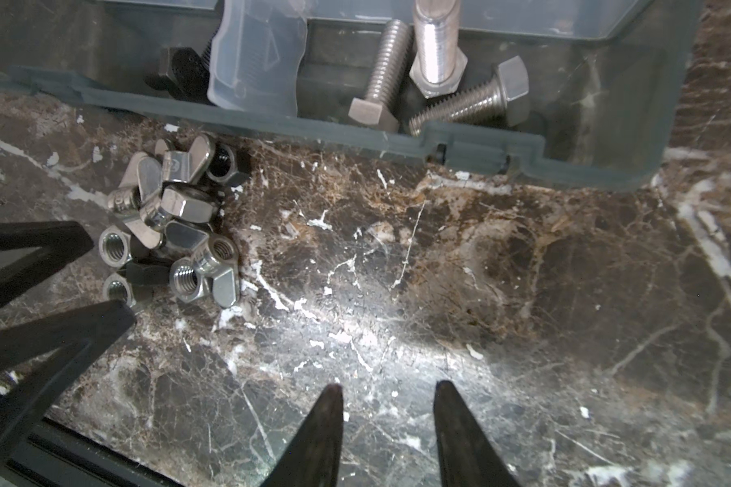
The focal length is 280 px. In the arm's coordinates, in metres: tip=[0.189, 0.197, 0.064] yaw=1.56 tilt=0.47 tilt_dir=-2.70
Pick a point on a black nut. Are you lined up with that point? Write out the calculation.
Black nut: at (228, 171)
Going straight down, the gripper lands at: (409, 336)
Gap right in the picture ≈ -0.097 m
Gap up in the picture ≈ 0.084 m
Picture right, in the arm's axes = (cos(yaw), sin(yaw)) = (cos(1.56), sin(1.56)) = (0.011, 1.000)
Picture up, in the arm's axes = (-sin(yaw), cos(yaw)) = (-1.000, 0.011)
Move = gap right × picture right + gap up × picture up = -0.097 × (0.011, 1.000) + 0.084 × (-1.000, 0.011) = (-0.085, -0.096) m
Goal = tip + move = (0.189, 0.197) + (-0.085, -0.096) = (0.104, 0.101) m
Length of the move = √((-0.085)² + (-0.096)²) = 0.128 m
Lined up (within 0.02 m)? 0.128 ≥ 0.02, so no
